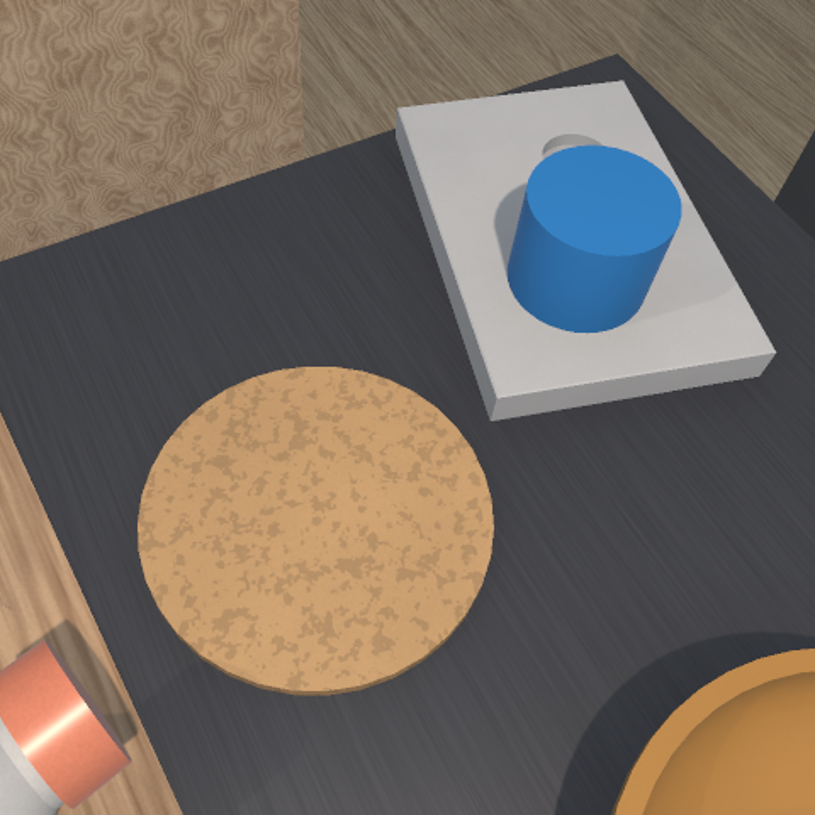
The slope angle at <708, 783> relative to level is 34 deg.
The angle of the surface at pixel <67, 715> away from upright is 70 deg.
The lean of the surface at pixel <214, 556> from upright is 90 deg.
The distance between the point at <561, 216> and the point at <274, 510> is 4.3 inches.
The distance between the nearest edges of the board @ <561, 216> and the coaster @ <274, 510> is 0.4 inches.
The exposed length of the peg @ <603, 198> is 1.3 inches.
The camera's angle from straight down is 33 deg.
